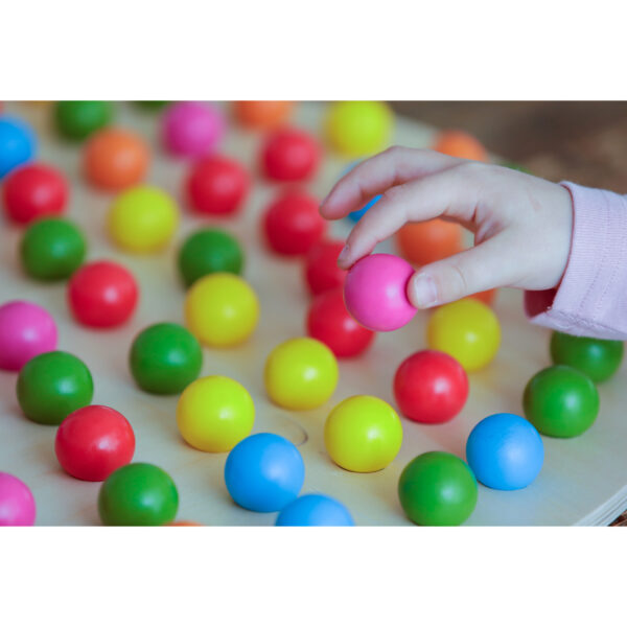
### Is the orange ball at x=430, y=240 less than 1000 mm out from the lens? (Y/N)
Y.

### What distance is the spot at pixel x=110, y=305 from the camera at in millimetres?
508 mm.

### Are the camera and the pink ball at x=379, y=293 separated by more than 300 mm? (Y/N)
Y.

### Which one is less deep in the scene, the blue ball at x=264, y=472 or the spot at pixel x=145, y=177?
The blue ball at x=264, y=472.

### Depth reading at the green ball at x=138, y=496 in millimetres?
391 mm.

